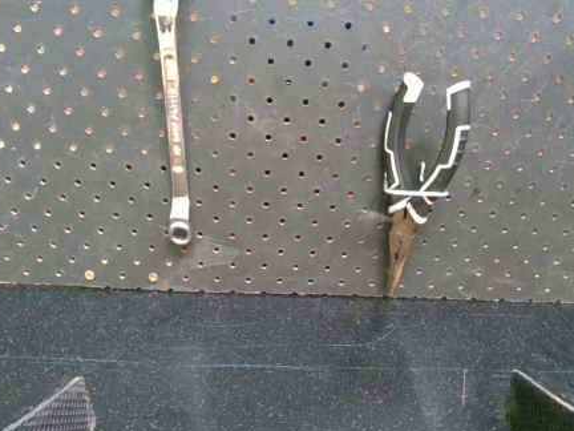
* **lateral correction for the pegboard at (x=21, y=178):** left
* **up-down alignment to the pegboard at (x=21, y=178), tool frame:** down: 0.028 m
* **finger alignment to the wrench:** left: 0.092 m / up: 0.045 m
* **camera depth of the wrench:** 0.284 m
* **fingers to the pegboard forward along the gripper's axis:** 0.225 m
